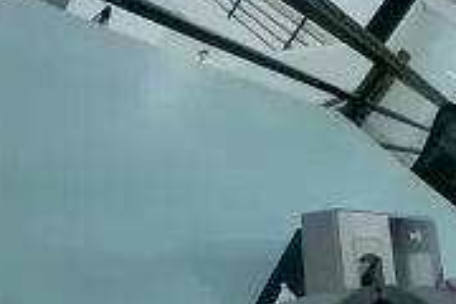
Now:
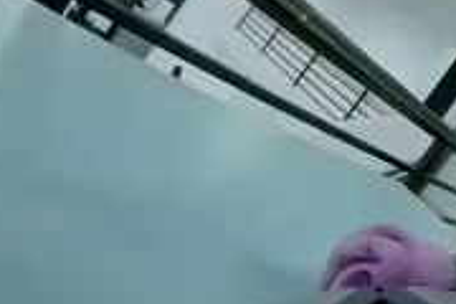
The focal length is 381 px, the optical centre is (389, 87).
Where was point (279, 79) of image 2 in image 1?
[213, 13]
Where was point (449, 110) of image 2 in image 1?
[391, 34]
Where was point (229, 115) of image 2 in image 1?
[117, 44]
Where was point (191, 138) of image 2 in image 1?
[50, 74]
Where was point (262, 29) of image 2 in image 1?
out of view
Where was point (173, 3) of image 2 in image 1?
out of view
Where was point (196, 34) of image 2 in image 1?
out of view
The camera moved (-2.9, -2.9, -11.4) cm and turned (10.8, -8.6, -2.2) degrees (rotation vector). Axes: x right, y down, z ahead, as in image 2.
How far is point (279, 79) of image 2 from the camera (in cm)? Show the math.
In image 1: (213, 13)
Lens distortion: too large to triangulate
Estimated depth: about 667.5 cm
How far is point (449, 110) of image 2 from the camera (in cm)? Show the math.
In image 1: (391, 34)
Lens distortion: small
With the camera's turn undone = (391, 34) rotated by (-10.8, 8.6, 2.2) degrees = (449, 107)
Parallax in y = 107 - 110 = -3 px, too small to triangulate
Estimated depth: about 601.4 cm
